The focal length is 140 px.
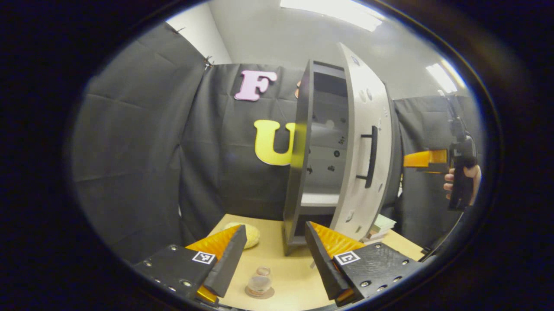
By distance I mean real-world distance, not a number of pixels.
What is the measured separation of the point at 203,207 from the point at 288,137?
764 millimetres

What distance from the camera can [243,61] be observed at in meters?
1.77

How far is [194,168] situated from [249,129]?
0.46 m

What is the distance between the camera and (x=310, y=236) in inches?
4.59

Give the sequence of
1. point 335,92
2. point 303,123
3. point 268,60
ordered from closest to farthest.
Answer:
point 303,123
point 335,92
point 268,60

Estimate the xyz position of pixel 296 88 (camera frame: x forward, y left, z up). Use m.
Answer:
(0.874, -0.152, 0.568)

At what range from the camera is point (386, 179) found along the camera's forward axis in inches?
16.70

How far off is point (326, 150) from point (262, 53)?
230.1 centimetres

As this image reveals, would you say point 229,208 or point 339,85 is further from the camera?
point 229,208

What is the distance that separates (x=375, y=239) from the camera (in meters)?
0.47

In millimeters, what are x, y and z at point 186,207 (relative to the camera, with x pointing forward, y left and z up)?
(759, 618, -398)

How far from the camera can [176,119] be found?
66.5 cm

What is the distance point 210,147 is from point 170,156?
0.27m

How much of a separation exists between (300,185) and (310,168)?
30.0 centimetres

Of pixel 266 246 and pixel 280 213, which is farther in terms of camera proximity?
pixel 280 213

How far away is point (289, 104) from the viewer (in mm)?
859

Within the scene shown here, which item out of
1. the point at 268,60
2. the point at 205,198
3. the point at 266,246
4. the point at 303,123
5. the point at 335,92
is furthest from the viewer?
the point at 268,60

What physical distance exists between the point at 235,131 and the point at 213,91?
41.4cm

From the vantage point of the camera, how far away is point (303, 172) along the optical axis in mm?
415

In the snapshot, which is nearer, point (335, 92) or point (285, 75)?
point (335, 92)

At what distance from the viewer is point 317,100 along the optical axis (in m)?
0.69

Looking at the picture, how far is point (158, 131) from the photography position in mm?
534

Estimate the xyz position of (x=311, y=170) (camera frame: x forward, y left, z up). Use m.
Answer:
(0.699, -0.188, -0.075)
